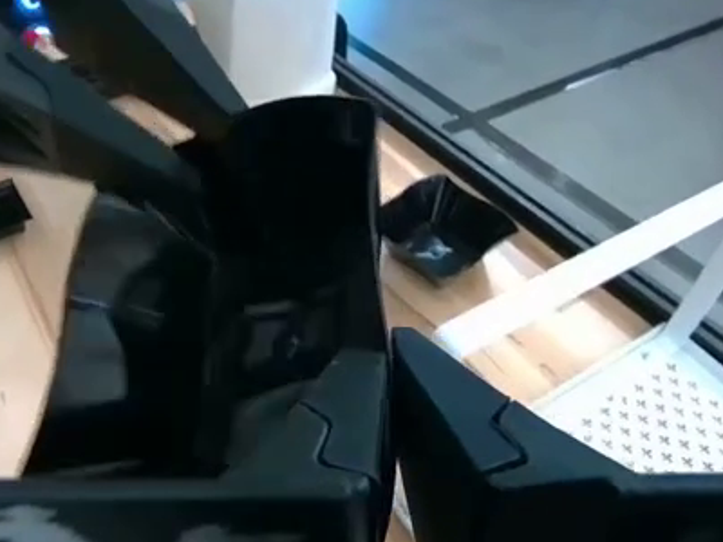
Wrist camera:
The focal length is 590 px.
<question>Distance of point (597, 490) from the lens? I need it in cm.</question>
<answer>3.9 cm.</answer>
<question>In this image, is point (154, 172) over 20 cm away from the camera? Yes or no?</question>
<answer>No.</answer>
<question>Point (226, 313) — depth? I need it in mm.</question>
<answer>143 mm.</answer>
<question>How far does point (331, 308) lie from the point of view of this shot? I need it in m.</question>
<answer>0.132 m.</answer>
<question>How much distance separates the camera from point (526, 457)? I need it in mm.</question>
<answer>62 mm.</answer>
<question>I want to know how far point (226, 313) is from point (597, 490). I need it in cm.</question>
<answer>11.5 cm.</answer>
